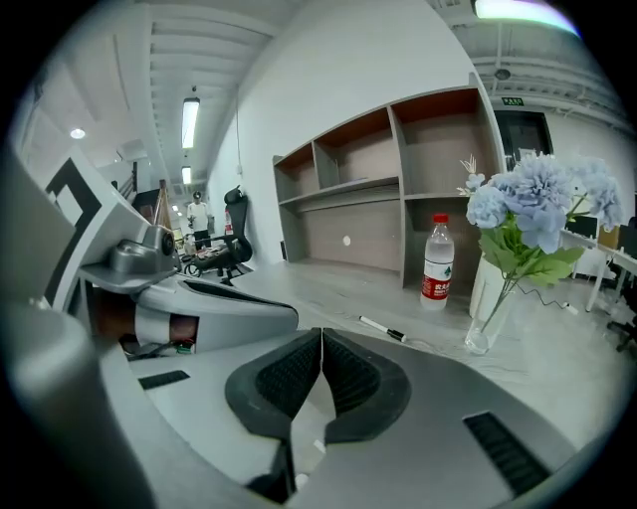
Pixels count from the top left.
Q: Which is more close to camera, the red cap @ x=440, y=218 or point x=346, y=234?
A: red cap @ x=440, y=218
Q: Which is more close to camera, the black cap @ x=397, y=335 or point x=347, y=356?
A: point x=347, y=356
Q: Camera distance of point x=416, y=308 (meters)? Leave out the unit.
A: 0.327
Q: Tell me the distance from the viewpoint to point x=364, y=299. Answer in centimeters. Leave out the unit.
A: 40.6
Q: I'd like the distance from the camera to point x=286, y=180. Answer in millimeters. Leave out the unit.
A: 773
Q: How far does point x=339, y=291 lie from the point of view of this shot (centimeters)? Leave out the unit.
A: 47.1
